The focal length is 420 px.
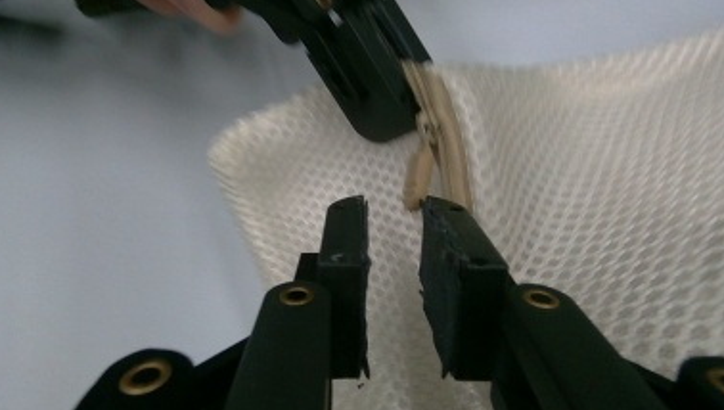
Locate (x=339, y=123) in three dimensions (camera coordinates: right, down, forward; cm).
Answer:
(-0.7, -2.7, 13.9)

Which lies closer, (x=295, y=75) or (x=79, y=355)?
(x=79, y=355)

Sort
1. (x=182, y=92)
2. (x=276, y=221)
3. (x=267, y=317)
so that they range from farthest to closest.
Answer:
(x=182, y=92) > (x=276, y=221) > (x=267, y=317)

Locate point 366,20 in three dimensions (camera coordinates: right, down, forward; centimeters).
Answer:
(0.1, -5.3, 11.8)

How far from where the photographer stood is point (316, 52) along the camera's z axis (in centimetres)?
12.4

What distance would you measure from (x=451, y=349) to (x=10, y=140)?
8.94 inches

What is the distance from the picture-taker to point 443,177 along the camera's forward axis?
10.7cm

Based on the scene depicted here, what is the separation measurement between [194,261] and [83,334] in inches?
1.82

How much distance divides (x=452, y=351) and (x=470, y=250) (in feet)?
0.059

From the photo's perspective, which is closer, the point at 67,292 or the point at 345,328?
the point at 345,328

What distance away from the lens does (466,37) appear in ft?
0.760

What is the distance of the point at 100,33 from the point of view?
0.231 meters

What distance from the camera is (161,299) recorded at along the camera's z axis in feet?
0.518

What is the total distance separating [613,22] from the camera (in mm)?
240

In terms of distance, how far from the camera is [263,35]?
0.231 meters

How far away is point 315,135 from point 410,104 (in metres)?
0.036

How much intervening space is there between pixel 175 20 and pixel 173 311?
6.78 inches

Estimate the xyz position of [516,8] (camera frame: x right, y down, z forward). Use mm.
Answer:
(91, -116, 245)

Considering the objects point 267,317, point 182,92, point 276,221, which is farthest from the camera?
point 182,92

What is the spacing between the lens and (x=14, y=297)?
0.157 m

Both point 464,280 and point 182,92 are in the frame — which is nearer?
point 464,280

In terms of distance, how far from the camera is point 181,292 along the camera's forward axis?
159mm

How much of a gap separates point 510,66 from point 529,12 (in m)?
0.049
